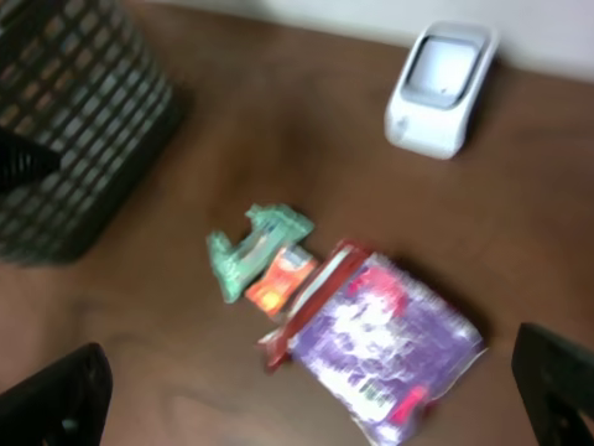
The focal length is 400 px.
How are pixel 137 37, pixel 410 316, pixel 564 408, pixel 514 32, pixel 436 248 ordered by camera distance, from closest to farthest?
pixel 564 408, pixel 410 316, pixel 436 248, pixel 514 32, pixel 137 37

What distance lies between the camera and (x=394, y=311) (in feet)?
1.196

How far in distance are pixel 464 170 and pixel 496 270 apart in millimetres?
126

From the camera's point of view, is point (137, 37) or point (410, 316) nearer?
point (410, 316)

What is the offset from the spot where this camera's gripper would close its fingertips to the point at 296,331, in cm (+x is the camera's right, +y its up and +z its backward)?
(-0.1, -7.6, -31.4)

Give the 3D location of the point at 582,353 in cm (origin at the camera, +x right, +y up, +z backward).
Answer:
(5.4, -2.5, -7.5)

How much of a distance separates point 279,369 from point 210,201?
0.256 metres

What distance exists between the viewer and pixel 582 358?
2.87 inches

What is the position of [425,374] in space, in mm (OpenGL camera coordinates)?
(108, -128, -336)

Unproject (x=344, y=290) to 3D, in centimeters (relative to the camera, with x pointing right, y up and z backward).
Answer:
(4.7, -6.6, -39.3)

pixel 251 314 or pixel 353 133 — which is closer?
pixel 251 314

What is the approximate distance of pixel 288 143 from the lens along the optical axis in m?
0.574

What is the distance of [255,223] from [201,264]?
104 millimetres

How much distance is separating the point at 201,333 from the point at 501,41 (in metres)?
0.516

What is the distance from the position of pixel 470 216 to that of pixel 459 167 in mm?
65

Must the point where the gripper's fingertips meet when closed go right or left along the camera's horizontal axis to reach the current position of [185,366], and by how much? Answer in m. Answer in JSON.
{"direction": "left", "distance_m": 0.134}

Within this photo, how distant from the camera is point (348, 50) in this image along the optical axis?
61.6 centimetres

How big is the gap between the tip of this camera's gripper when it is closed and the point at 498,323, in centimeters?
35.8

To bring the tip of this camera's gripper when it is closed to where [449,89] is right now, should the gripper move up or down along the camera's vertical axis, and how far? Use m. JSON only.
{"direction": "up", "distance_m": 0.182}

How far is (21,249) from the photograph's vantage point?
0.515 metres

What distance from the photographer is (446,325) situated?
35.0 cm

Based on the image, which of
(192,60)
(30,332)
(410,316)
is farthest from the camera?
(192,60)

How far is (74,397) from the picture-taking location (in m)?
0.082

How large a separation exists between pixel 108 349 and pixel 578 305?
1.769 feet

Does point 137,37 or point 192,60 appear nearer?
point 137,37

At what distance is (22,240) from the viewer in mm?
511

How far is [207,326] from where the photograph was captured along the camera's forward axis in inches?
19.33
